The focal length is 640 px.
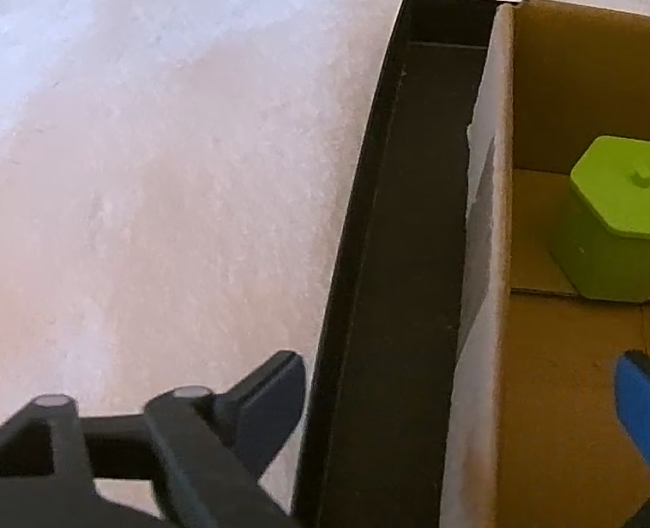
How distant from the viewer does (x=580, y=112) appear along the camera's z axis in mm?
260

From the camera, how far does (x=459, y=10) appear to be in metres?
0.347

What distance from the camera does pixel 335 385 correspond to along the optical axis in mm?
255

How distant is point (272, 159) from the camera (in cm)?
33.8

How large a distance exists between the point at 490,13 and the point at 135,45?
0.808ft

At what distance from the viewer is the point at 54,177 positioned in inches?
14.03

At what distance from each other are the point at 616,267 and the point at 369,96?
0.595ft

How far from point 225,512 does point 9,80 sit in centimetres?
45.1

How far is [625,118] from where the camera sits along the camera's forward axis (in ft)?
0.843

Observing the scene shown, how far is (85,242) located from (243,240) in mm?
90

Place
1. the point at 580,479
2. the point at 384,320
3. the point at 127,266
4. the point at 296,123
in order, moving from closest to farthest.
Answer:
1. the point at 580,479
2. the point at 384,320
3. the point at 127,266
4. the point at 296,123

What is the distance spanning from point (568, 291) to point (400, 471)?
0.104 meters

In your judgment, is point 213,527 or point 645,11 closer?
point 213,527

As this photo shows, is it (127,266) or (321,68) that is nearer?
(127,266)

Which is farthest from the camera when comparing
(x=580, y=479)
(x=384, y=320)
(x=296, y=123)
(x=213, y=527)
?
(x=296, y=123)

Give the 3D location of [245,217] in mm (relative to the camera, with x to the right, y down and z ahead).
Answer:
(-40, -23, 318)

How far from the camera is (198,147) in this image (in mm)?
352

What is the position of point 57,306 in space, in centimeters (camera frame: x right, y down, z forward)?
(-13.6, 2.3, 30.4)

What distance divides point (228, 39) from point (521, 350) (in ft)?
0.939

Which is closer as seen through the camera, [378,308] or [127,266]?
[378,308]

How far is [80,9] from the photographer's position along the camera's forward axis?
470mm

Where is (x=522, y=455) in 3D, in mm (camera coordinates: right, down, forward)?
(71, 73, 225)

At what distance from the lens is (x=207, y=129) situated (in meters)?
0.360
